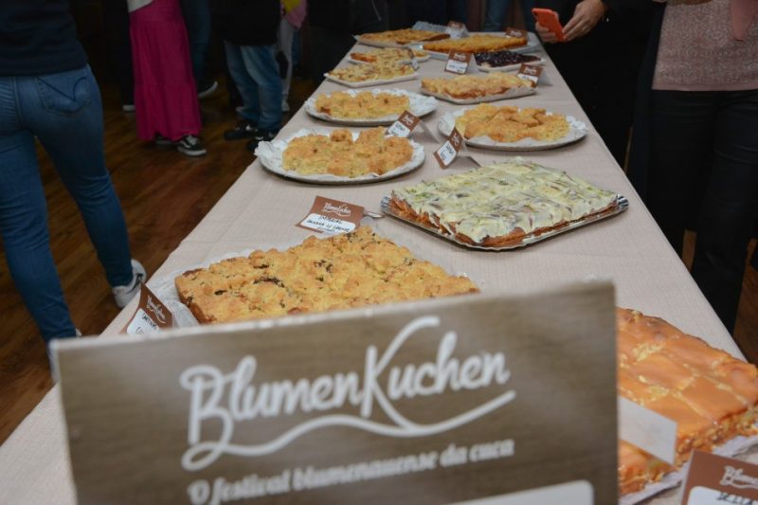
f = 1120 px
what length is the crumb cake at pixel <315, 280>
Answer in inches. 17.6 in.
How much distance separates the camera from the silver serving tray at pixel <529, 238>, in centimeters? 191.5 cm.
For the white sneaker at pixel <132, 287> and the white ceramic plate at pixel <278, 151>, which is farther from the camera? The white sneaker.
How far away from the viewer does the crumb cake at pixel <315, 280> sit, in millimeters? 1735 mm.
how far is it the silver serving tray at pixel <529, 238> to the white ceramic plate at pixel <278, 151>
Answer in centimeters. 68.4 cm.
